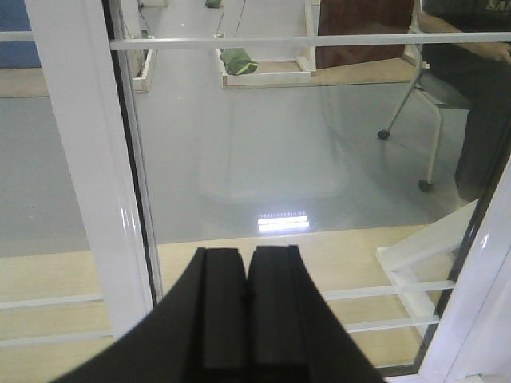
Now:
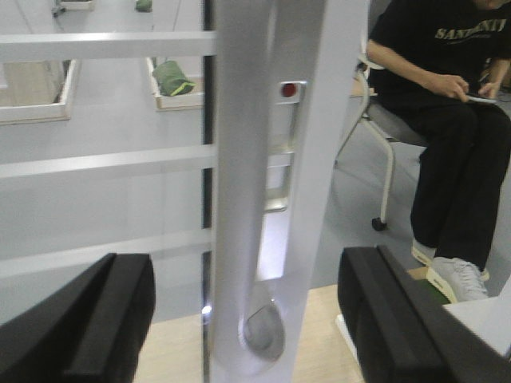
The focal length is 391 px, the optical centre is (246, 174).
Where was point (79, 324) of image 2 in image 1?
on the gripper
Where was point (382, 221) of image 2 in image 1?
[429, 182]
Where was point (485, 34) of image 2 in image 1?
out of view
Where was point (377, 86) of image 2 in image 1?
[429, 59]
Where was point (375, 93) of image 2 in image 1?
[427, 65]
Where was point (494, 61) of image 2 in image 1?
out of view
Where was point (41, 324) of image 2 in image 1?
on the gripper
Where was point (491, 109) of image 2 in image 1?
out of view
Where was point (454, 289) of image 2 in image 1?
hidden
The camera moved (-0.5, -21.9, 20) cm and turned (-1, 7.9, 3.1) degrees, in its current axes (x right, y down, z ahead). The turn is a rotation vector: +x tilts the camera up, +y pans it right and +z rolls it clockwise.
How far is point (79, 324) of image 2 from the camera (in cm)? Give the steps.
Same point in image 1: it moves with the camera, so can't triangulate
Estimated depth: about 9.2 cm
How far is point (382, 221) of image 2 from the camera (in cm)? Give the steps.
Same point in image 1: (429, 182)
Lens distortion: small
Without the rotation = (429, 182) rotated by (1, -7.9, -3.1) degrees = (367, 167)
Parallax in y = 167 - 221 = -54 px
Pixels from centre = 167 - 174 = -7 px
Depth = (focal length * move down - pixels from centre * move ahead) / parallax = (391 * (-21.9) - (-7) * 20) / (-54) = (-8562.9 - (-140)) / (-54) = -8422.9 / (-54) = 156.0 cm
